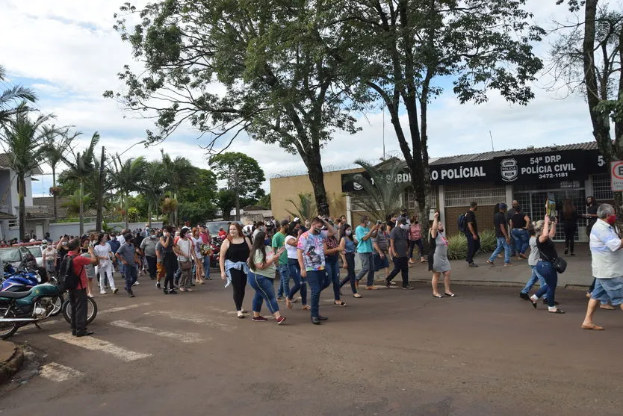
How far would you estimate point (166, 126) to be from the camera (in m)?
20.0

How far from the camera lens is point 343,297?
38.0 ft

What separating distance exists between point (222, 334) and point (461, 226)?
9441 mm

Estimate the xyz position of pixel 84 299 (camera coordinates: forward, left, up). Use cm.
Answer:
(896, 395, -160)

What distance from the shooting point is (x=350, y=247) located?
11.7m

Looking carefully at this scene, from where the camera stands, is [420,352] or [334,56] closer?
[420,352]

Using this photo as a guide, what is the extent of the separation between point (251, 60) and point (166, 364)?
10.0 meters

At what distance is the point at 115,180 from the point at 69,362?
32340mm

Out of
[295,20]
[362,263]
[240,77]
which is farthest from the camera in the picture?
[240,77]

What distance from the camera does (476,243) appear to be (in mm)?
15617

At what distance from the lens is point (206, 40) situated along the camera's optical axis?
61.6ft

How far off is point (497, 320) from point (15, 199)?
39.6 m

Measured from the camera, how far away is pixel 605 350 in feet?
20.8

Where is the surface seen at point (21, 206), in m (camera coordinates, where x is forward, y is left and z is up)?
(26.61, 14.98, 0.08)

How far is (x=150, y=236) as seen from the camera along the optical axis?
653 inches

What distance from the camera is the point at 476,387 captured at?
17.3ft

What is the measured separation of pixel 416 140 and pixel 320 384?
11.2 meters

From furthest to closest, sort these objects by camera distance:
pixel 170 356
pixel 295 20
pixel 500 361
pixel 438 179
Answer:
pixel 438 179, pixel 295 20, pixel 170 356, pixel 500 361

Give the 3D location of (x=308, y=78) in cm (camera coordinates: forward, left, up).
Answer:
(1622, 11, 409)

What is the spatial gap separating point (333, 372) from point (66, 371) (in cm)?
359

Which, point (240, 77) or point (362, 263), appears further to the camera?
point (240, 77)

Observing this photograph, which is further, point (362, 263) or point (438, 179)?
point (438, 179)

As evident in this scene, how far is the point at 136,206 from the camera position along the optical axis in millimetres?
66438
